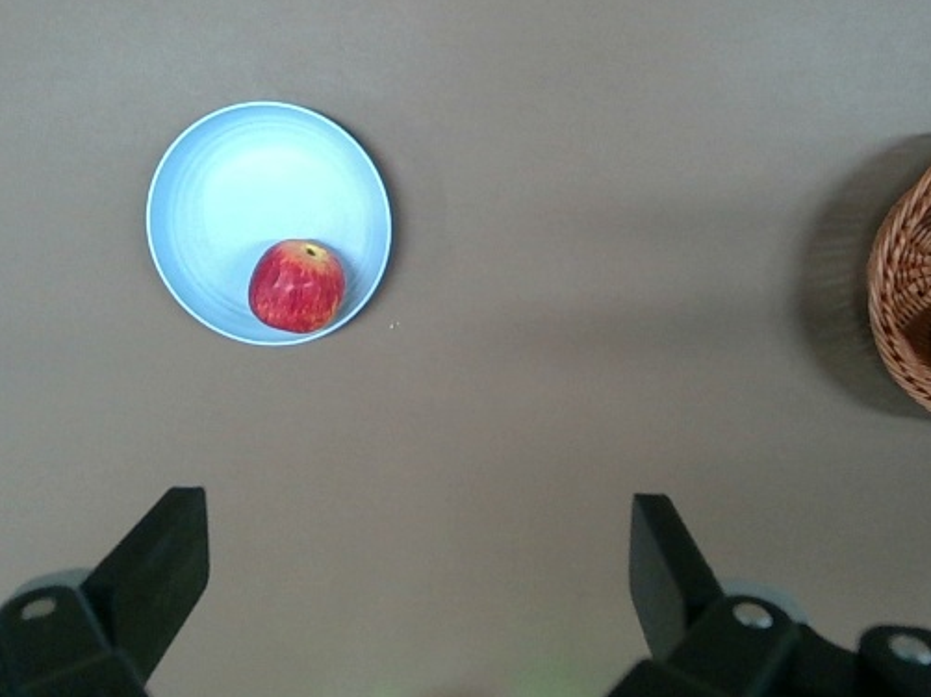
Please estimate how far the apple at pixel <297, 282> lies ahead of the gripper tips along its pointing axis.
Estimated 15.2 in.
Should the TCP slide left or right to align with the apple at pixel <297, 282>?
I'd say left.
